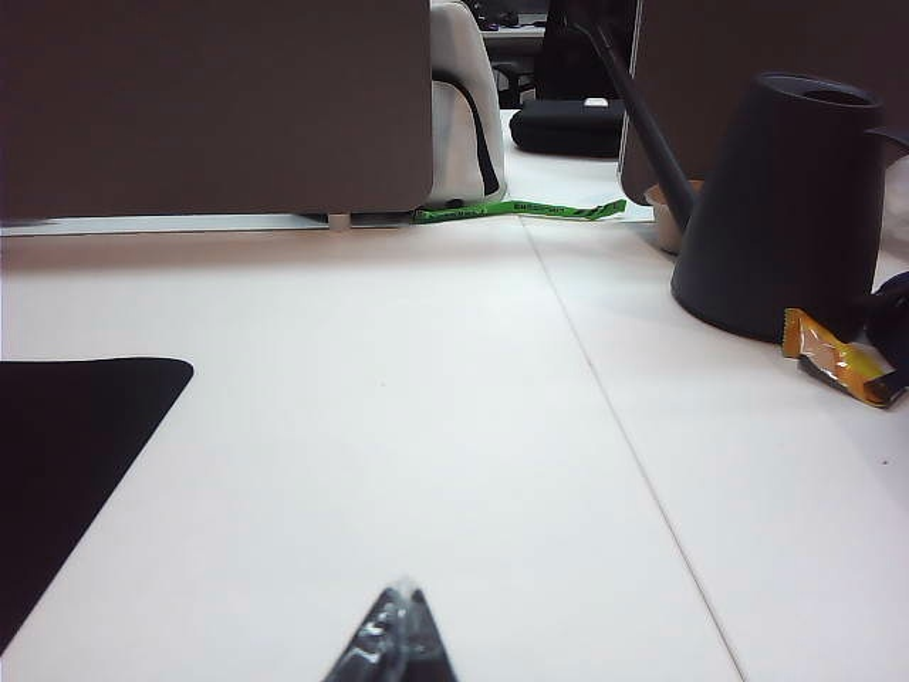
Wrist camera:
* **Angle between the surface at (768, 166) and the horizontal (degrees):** 82
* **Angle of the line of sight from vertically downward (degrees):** 61
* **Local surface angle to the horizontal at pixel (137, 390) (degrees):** 0
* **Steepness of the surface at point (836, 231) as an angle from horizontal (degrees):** 81
